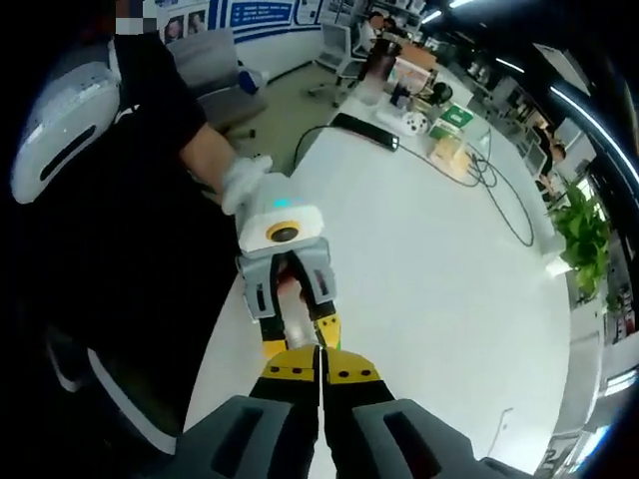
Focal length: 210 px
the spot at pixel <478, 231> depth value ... 402 mm.
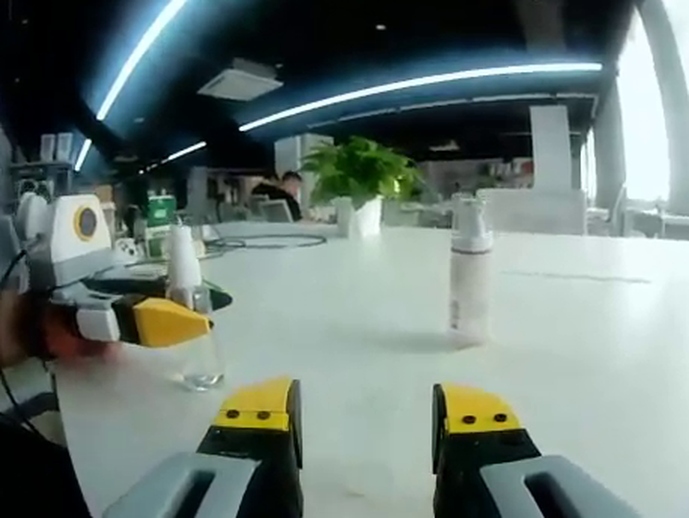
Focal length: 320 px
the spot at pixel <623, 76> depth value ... 2146 mm.
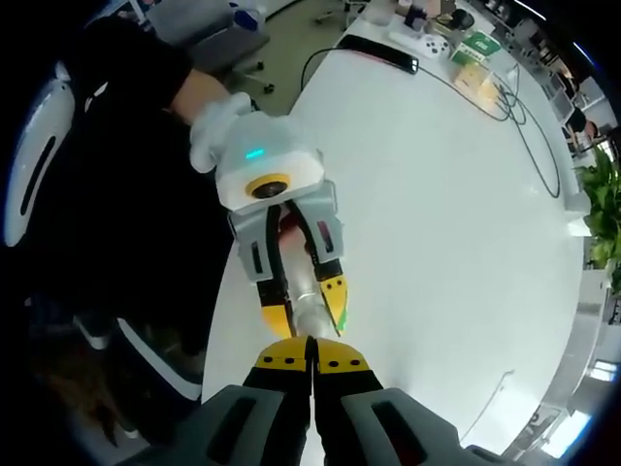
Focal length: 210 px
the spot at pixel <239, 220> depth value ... 163 mm.
